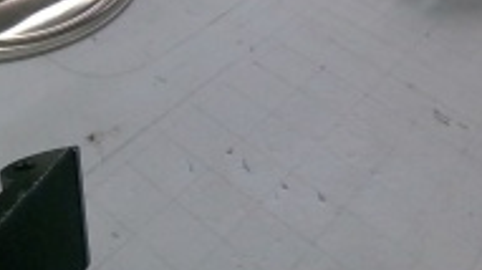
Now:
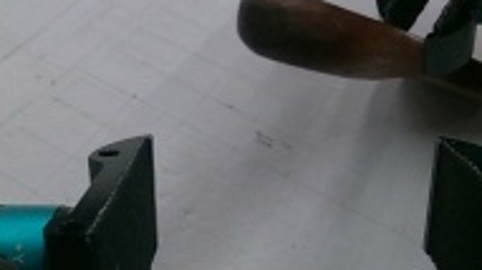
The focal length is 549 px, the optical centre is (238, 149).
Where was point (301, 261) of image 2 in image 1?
[479, 228]
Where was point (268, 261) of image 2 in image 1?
[448, 224]
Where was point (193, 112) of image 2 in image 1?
[375, 86]
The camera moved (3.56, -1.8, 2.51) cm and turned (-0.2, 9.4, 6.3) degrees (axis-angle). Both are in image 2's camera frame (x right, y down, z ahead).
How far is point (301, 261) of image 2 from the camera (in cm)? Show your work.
Same point in image 1: (479, 228)
Lens distortion: small
Corrected for the turn = (479, 228) rotated by (0.2, -9.4, -6.3) degrees = (385, 201)
Parallax in x = 385 - 301 = 84 px
Pixels from centre = 385 - 238 = 147 px
Depth = (focal length · move right - pixels from centre · move ahead) / parallax = (549 · 3.56 - 147 · 2.51) / 84 = (1954.44 - 368.97) / 84 = 1585.47 / 84 = 18.9 cm
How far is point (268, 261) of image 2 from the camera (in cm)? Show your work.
Same point in image 1: (448, 224)
Lens distortion: small
Corrected for the turn = (448, 224) rotated by (0.2, -9.4, -6.3) degrees = (357, 201)
Parallax in x = 357 - 268 = 89 px
Pixels from centre = 357 - 238 = 119 px
Depth = (focal length · move right - pixels from centre · move ahead) / parallax = (549 · 3.56 - 119 · 2.51) / 89 = (1954.44 - 298.69) / 89 = 1655.75 / 89 = 18.6 cm
